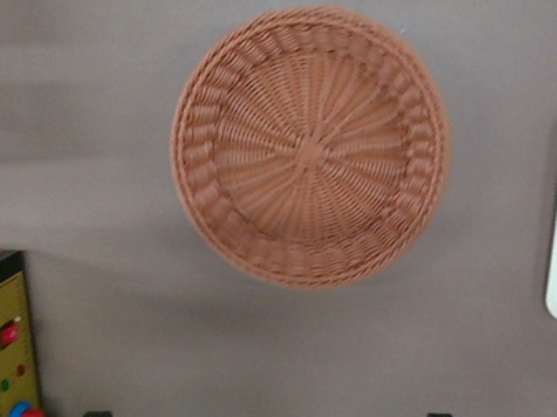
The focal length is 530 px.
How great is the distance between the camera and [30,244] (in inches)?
26.12

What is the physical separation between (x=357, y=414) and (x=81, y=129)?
0.493 m

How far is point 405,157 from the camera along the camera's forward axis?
0.598m

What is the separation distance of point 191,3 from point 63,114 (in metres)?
0.191

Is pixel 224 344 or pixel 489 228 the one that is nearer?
pixel 489 228

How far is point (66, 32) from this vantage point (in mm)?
612

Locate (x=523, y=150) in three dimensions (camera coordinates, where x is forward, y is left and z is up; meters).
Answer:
(0.604, -0.283, 0.067)

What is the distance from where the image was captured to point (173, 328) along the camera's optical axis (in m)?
0.674

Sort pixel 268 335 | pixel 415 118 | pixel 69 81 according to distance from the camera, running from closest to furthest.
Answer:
pixel 415 118
pixel 69 81
pixel 268 335

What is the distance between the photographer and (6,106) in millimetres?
632

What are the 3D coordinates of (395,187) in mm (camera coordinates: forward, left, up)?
(605, -134, 24)

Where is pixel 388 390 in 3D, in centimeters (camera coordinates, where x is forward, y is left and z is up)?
(67.4, -14.5, -23.9)

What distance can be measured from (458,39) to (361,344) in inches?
14.92

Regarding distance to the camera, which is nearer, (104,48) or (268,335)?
(104,48)

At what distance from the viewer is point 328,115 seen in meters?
0.597

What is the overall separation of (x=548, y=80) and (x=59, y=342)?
2.196ft

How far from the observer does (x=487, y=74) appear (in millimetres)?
590

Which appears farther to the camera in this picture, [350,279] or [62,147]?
[62,147]

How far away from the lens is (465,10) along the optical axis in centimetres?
57.9

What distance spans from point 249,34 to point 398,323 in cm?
37.9

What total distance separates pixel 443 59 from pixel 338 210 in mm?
203

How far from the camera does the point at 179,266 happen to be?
65.7cm

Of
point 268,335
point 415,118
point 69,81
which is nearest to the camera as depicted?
point 415,118
